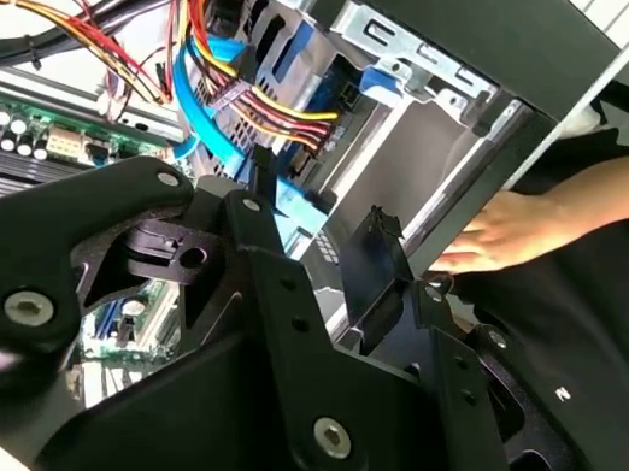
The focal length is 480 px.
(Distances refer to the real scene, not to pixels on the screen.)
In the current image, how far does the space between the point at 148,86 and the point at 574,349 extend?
669mm

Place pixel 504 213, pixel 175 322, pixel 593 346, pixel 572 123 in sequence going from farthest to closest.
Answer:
1. pixel 572 123
2. pixel 593 346
3. pixel 504 213
4. pixel 175 322

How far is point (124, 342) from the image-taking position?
0.451 m

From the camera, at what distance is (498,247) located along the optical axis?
493 mm

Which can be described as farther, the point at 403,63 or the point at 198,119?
the point at 403,63

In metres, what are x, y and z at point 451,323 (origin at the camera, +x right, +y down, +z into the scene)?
(0.033, 0.021, 0.117)

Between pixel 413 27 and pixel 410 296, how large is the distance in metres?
0.097

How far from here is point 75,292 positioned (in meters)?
0.067

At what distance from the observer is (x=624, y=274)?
2.137ft

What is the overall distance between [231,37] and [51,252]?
22.6 cm

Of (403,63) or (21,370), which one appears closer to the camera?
(21,370)

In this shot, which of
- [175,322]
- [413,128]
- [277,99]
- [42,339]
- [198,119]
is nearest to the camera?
[42,339]

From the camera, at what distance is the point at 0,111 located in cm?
27.3

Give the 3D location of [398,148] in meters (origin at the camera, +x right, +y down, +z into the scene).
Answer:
(0.050, -0.052, 0.288)

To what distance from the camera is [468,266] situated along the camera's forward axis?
498mm

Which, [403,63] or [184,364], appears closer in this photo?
[184,364]

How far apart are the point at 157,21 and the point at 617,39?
0.406m

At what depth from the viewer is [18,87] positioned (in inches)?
10.93

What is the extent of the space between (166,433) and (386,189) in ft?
0.796

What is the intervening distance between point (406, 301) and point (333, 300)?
0.152 meters

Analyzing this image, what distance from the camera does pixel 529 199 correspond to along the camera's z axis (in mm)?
511

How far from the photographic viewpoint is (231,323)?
91mm

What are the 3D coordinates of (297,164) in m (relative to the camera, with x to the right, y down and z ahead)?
(-0.008, -0.031, 0.210)
